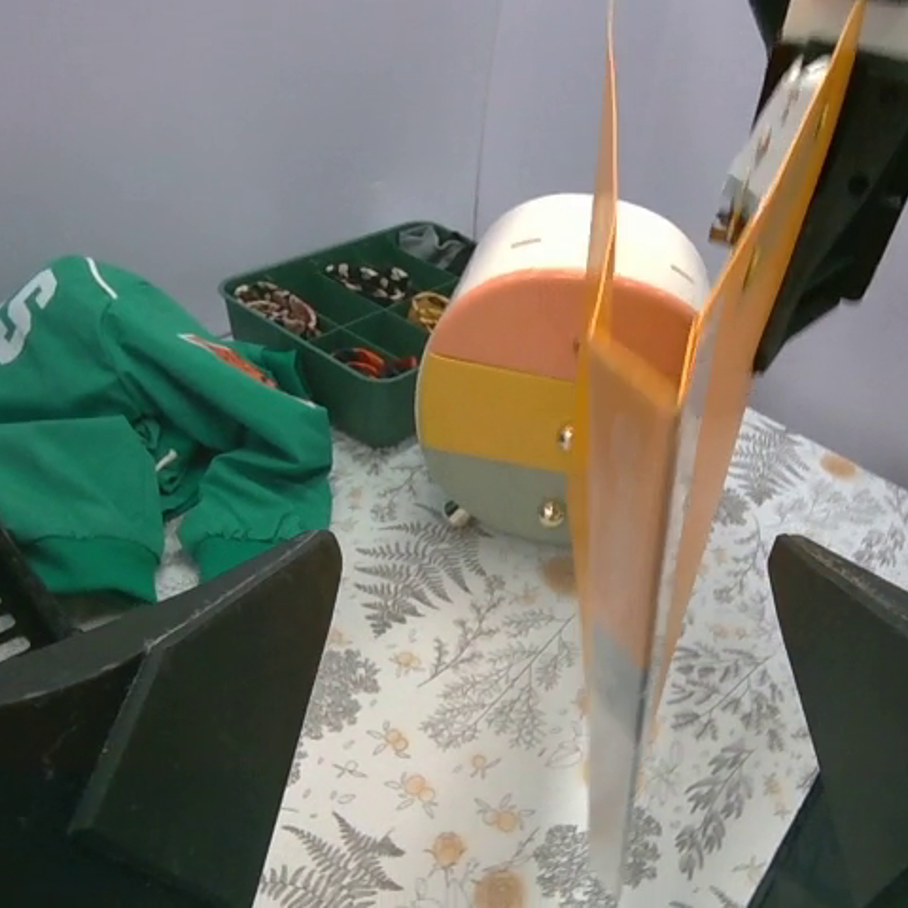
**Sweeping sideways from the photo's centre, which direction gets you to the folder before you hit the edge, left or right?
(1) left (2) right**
2

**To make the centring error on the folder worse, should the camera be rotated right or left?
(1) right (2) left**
2

